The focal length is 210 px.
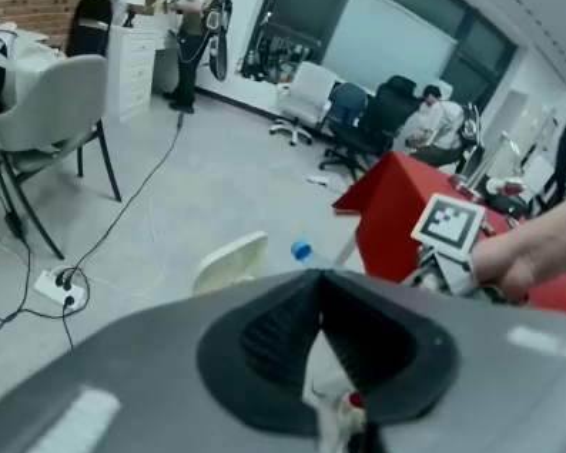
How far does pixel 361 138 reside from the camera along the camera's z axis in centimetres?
172.6

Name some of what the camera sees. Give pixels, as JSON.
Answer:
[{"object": "white shoe", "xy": [337, 428]}]

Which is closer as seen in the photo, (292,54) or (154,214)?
(154,214)

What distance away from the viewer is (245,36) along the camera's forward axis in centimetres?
183.6

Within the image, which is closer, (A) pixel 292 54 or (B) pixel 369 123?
(B) pixel 369 123

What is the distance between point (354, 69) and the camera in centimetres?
209.4

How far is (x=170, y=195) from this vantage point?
121.5cm

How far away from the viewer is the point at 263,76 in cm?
228.4

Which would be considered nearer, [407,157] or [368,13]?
[407,157]

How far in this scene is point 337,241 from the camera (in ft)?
4.52

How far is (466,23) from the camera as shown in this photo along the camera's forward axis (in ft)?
4.41

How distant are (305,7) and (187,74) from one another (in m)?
1.66

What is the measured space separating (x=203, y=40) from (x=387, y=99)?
1.83 metres

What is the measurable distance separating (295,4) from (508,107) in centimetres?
317.0

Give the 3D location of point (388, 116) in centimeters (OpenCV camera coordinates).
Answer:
(100.6, -102.4, 169.7)

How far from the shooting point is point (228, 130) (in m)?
1.94

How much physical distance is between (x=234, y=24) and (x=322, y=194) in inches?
83.85

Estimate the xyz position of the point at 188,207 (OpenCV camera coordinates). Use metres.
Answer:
(-0.539, -0.093, 1.212)
